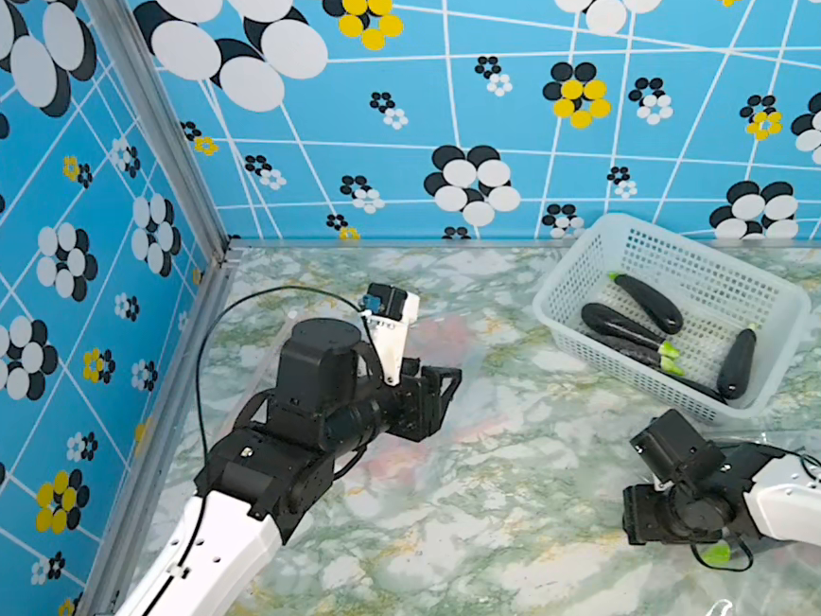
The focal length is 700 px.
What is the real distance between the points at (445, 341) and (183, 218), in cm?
49.7
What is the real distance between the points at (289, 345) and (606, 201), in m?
0.777
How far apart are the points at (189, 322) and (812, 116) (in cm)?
106.6
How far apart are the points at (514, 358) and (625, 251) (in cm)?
26.4
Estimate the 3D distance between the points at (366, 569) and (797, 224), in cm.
91.9
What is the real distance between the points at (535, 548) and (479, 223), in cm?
58.3
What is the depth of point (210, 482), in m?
0.512
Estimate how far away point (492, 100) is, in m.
1.055
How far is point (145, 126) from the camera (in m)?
1.040
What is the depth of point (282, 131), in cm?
109.0
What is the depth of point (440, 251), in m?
1.224
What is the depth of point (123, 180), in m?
0.994
